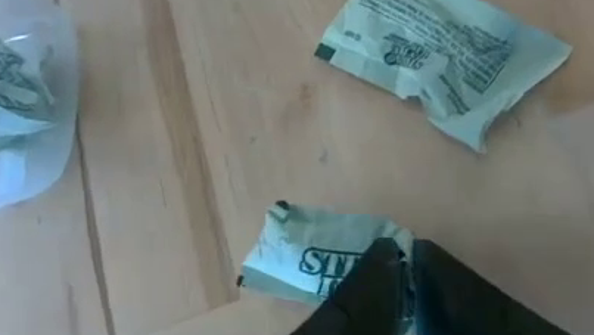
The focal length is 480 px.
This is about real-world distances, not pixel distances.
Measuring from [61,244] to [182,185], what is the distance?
0.048 metres

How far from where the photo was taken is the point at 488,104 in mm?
103

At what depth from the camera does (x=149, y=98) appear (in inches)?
6.10

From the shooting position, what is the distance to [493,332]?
6.1 centimetres

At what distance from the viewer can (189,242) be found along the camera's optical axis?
13.8 centimetres

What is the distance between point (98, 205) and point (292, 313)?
74 mm

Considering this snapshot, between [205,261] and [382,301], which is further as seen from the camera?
[205,261]

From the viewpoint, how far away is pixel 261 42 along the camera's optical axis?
13.9 cm

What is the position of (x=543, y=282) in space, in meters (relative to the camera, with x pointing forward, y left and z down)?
(0.094, -0.052, 0.024)

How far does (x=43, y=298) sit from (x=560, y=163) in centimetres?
15.5

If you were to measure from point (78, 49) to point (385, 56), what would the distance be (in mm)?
112

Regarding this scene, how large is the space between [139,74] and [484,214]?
114mm

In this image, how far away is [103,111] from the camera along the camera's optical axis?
16.3cm

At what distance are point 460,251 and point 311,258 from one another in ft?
0.113

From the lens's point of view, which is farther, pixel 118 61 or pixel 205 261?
pixel 118 61

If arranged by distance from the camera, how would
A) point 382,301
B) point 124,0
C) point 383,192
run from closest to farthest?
point 382,301 → point 383,192 → point 124,0

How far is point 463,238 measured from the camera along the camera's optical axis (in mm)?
103

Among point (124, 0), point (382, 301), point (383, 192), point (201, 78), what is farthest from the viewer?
point (124, 0)

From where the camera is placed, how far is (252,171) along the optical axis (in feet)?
0.435

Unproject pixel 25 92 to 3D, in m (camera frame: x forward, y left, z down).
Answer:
(0.157, 0.081, -0.023)

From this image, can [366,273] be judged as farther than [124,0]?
No

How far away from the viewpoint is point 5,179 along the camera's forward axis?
6.49 inches

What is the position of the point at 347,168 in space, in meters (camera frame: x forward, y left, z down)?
(0.120, -0.013, 0.000)
